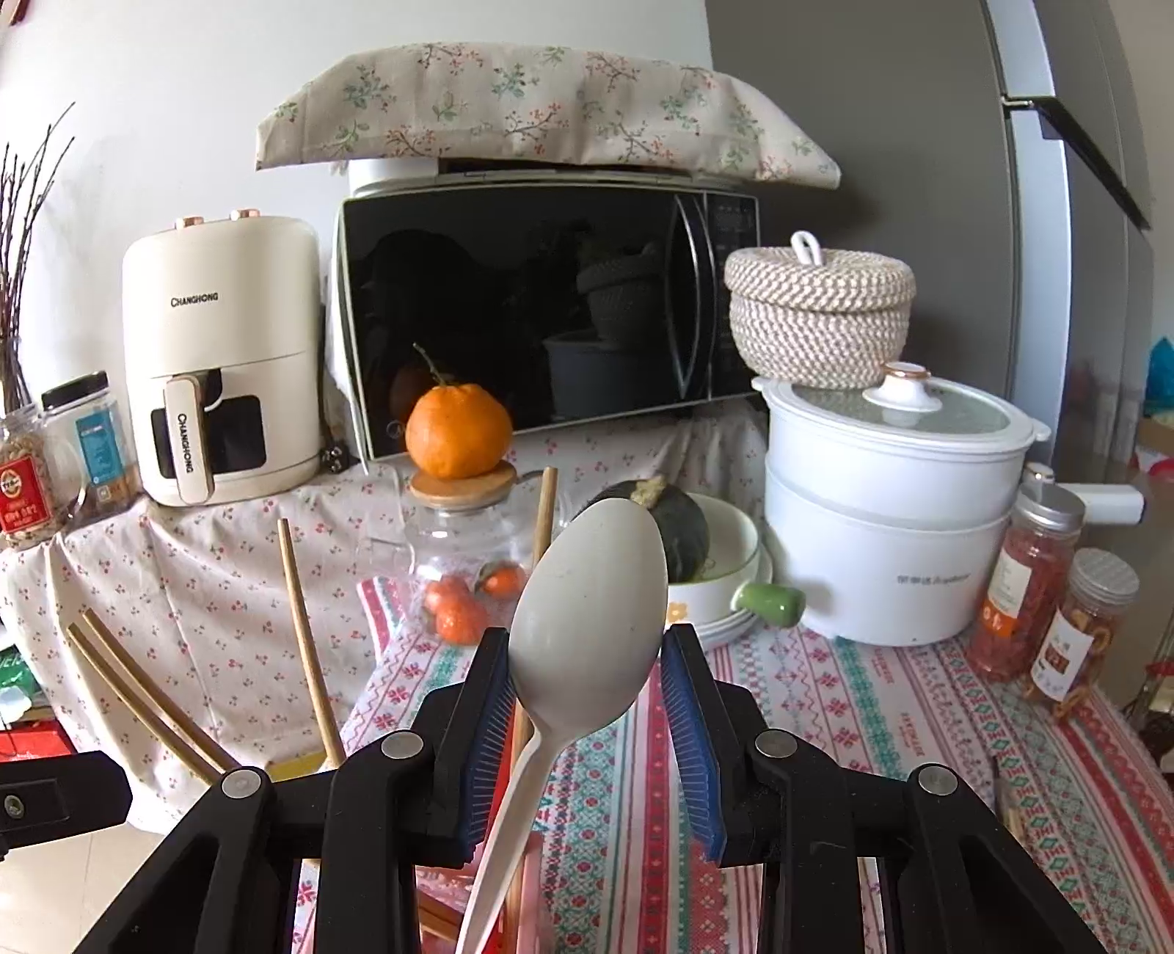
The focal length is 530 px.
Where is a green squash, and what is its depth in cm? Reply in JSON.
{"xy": [679, 518], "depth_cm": 39.1}
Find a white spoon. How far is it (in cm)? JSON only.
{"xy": [588, 621], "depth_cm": 10.9}
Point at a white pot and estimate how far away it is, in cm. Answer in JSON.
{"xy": [923, 452], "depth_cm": 29.5}
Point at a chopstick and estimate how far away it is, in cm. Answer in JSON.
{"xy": [312, 667], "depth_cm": 16.9}
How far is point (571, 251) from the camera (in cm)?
49.2
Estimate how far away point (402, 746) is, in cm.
7.3
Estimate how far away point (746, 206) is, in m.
0.551
